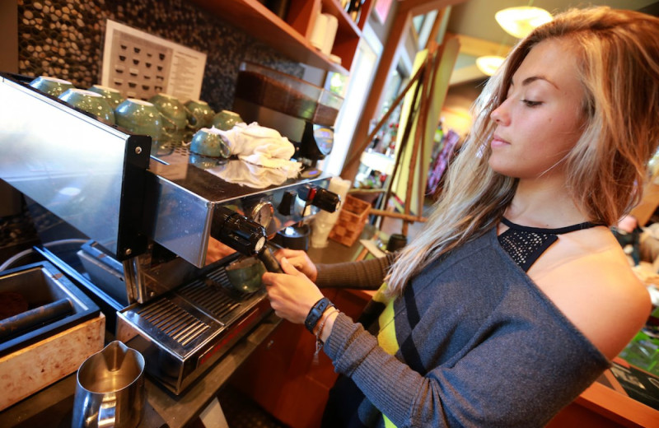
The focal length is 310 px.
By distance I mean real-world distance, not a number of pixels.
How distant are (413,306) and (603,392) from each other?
0.76 m

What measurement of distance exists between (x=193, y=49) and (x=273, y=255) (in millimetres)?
839

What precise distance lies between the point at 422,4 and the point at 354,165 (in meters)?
1.37

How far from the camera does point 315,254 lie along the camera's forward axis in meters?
1.38

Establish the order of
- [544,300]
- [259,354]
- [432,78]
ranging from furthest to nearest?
[432,78], [259,354], [544,300]

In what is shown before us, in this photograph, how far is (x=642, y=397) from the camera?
3.25 ft

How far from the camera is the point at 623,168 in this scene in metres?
0.53

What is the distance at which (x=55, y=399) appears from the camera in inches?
20.5

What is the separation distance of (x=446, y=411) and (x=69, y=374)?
67cm

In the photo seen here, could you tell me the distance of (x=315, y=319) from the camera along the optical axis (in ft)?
2.15

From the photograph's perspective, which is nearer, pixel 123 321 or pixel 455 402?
pixel 455 402

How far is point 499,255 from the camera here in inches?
23.5

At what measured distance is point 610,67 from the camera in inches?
19.0

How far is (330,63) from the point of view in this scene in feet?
4.67

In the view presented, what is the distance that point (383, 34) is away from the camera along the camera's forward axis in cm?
248

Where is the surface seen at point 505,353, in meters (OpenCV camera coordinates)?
(0.26, 0.21, 0.45)

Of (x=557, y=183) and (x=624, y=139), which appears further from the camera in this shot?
(x=557, y=183)

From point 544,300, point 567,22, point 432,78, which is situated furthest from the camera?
point 432,78

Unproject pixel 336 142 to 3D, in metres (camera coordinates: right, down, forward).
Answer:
(0.07, -0.73, 3.16)

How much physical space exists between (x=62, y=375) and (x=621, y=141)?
1.03 m

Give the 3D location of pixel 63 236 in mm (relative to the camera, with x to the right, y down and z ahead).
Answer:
(-588, 50, 679)

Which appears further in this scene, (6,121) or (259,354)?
(259,354)

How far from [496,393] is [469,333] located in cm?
12
